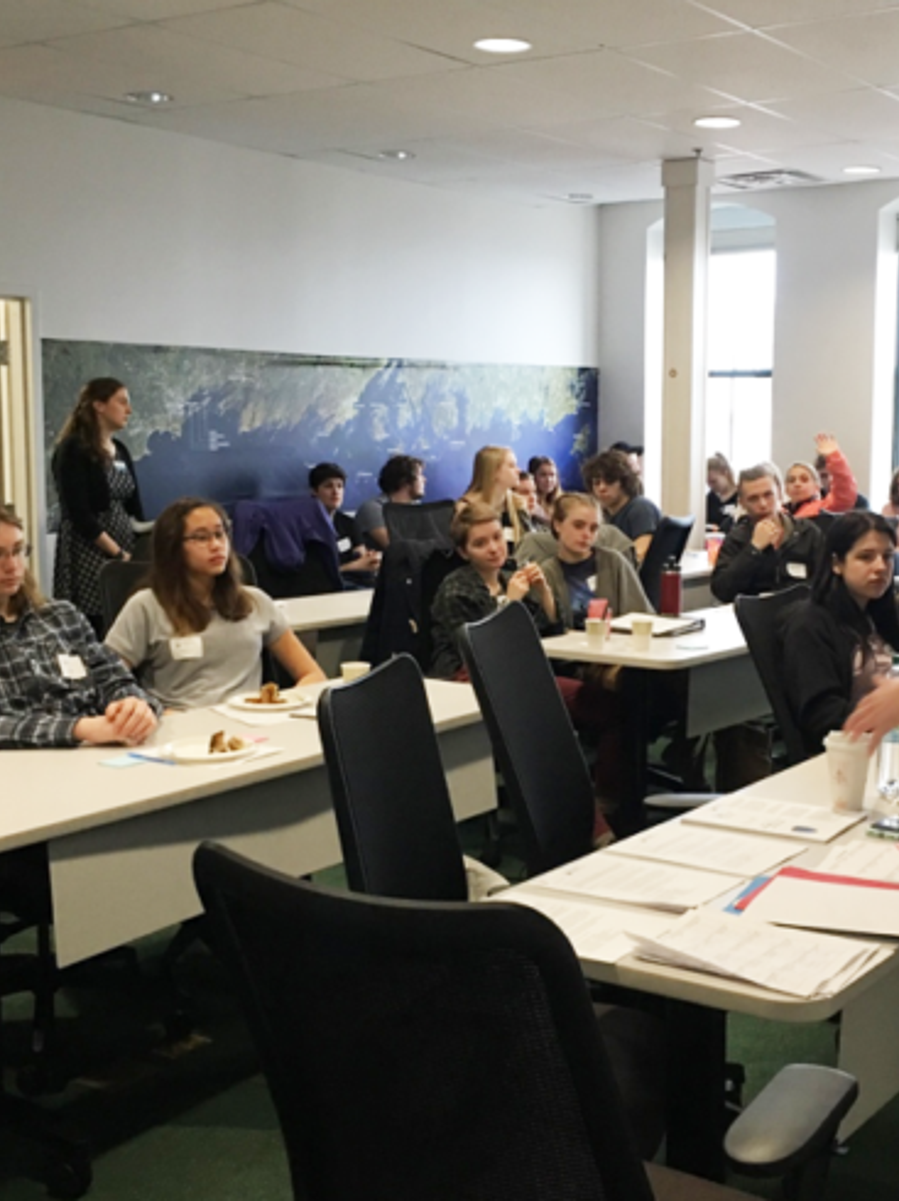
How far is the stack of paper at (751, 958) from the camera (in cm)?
189.6
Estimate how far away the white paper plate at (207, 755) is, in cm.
304.7
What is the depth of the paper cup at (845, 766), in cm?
265.2
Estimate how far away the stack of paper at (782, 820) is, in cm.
261.5
